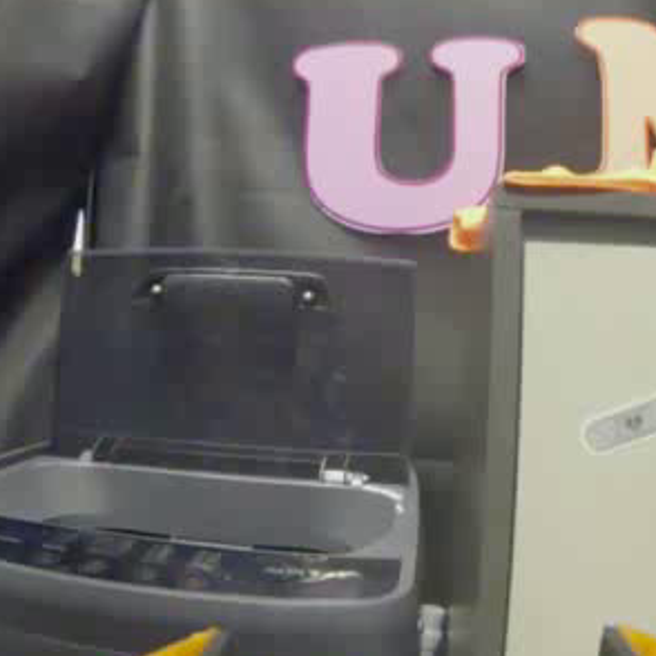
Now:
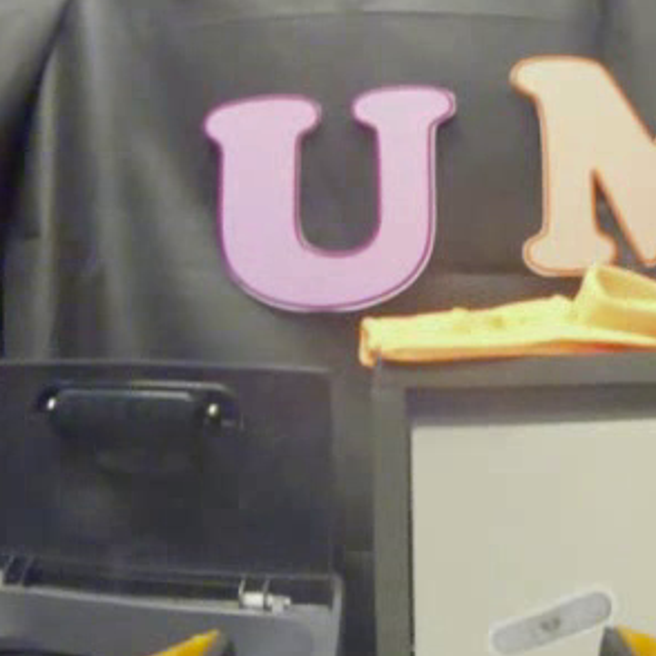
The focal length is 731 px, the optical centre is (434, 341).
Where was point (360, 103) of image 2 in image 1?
[438, 51]
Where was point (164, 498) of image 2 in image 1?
[255, 378]
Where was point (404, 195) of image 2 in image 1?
[477, 131]
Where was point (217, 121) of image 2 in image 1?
[305, 61]
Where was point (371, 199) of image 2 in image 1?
[446, 134]
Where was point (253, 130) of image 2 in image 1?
[338, 70]
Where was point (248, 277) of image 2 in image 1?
[329, 200]
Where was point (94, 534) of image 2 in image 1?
[184, 413]
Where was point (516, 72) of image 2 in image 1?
[580, 29]
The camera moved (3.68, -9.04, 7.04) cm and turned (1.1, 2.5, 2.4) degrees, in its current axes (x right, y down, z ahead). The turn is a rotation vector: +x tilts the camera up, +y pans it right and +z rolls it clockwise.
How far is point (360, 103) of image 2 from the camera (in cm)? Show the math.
In image 1: (438, 51)
Lens distortion: too large to triangulate
Depth ≈ 80.3 cm
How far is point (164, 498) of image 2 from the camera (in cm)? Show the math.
In image 1: (255, 378)
Lens distortion: too large to triangulate
Depth ≈ 55.7 cm
